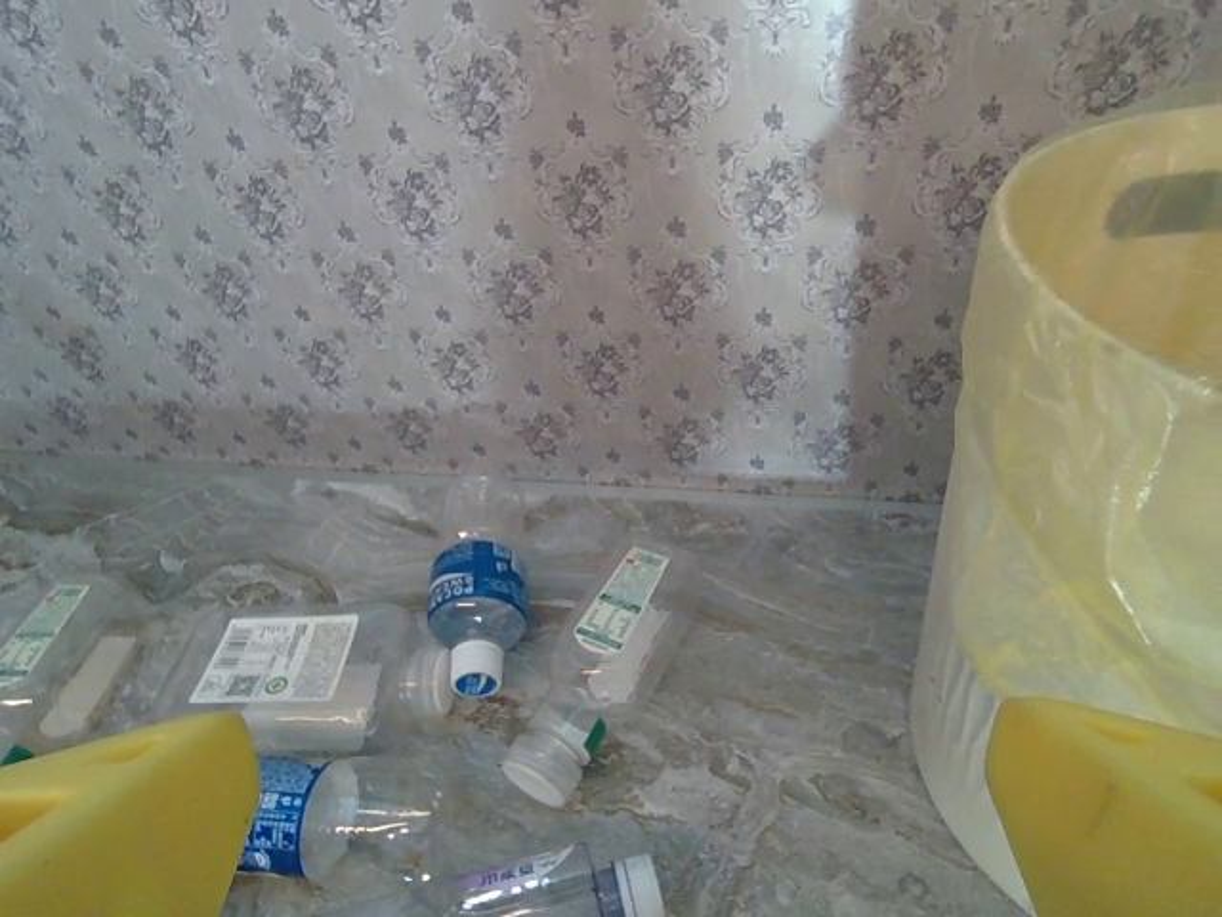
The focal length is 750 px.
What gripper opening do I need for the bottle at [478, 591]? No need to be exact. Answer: The width across the bottle at [478, 591] works out to 6 centimetres.
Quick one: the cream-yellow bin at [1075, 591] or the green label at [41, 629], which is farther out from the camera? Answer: In this photo, of the green label at [41, 629] and the cream-yellow bin at [1075, 591], the more distant one is the green label.
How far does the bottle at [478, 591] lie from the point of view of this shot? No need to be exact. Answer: In this image, the depth of the bottle at [478, 591] is roughly 45 centimetres.
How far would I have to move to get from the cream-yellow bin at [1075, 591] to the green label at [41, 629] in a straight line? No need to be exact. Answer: A straight line from the cream-yellow bin at [1075, 591] to the green label at [41, 629] would be 56 centimetres long.
